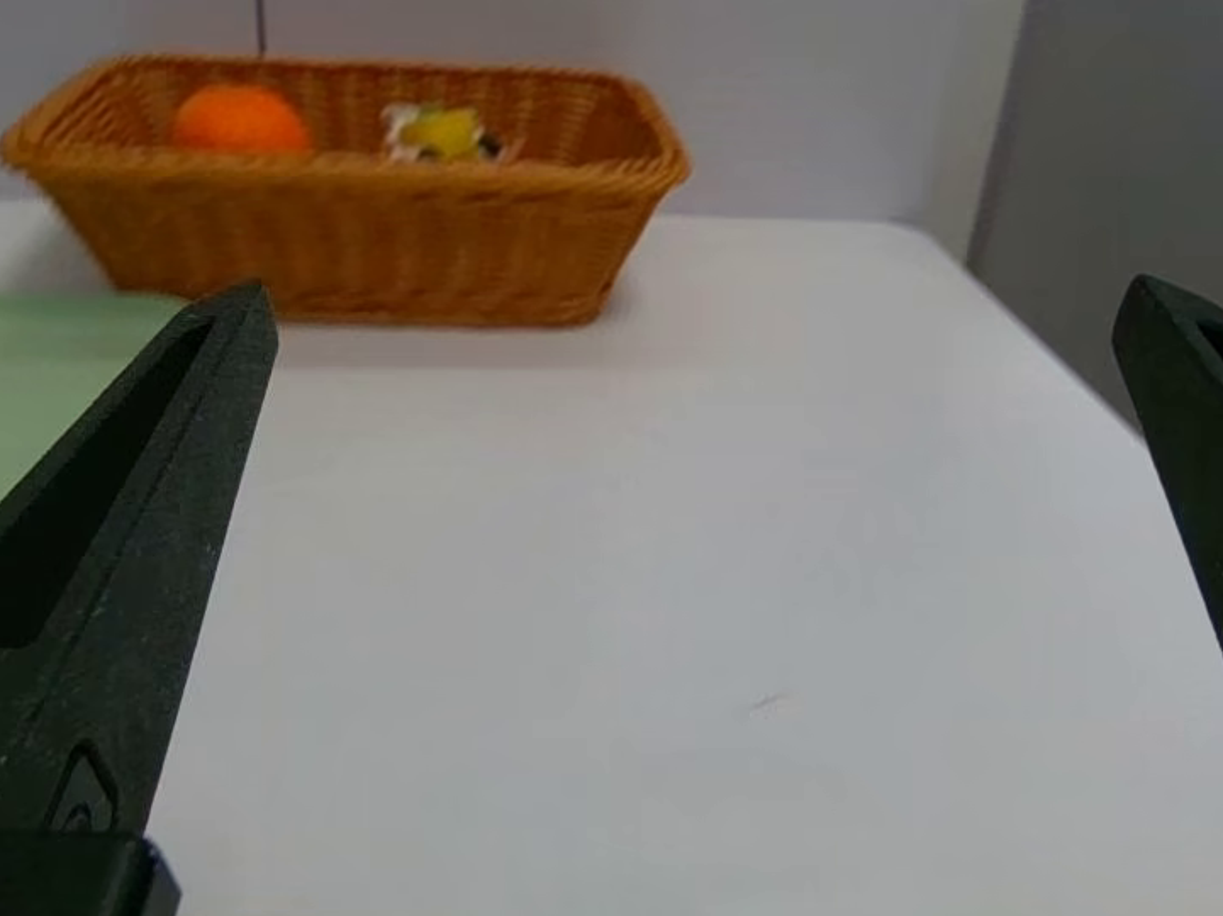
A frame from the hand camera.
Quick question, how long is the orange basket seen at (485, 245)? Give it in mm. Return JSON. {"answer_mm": 252}
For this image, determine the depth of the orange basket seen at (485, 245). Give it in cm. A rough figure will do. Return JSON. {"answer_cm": 48}
